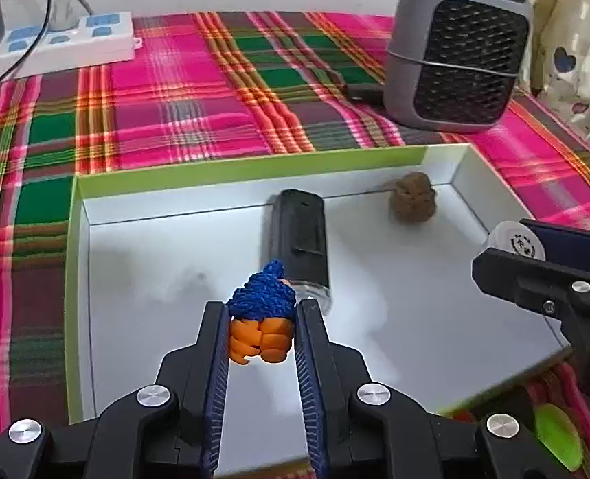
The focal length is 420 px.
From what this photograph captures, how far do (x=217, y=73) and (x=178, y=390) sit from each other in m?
0.318

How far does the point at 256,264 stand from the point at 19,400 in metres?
0.131

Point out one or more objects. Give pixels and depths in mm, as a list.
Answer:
- tray (260,167): 219 mm
- knitted toy (260,323): 119 mm

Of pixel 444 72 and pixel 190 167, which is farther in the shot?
pixel 444 72

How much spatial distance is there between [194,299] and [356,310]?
78 millimetres

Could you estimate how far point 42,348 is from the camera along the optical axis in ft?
0.526

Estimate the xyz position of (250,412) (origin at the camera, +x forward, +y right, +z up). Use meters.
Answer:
(0.162, -0.017, -0.071)

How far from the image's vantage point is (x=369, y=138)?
0.306 meters

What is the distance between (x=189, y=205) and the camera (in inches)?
8.66

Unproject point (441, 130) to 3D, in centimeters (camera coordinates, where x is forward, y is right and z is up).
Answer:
(32.3, 12.1, 8.7)

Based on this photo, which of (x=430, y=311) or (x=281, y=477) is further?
(x=430, y=311)

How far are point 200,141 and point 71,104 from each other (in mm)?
115

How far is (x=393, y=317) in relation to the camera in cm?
20.4

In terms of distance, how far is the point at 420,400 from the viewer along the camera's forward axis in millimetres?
176

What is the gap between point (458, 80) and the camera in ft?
0.934

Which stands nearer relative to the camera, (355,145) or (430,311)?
(430,311)

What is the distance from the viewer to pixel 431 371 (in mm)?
187

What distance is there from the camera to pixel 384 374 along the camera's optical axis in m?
0.183
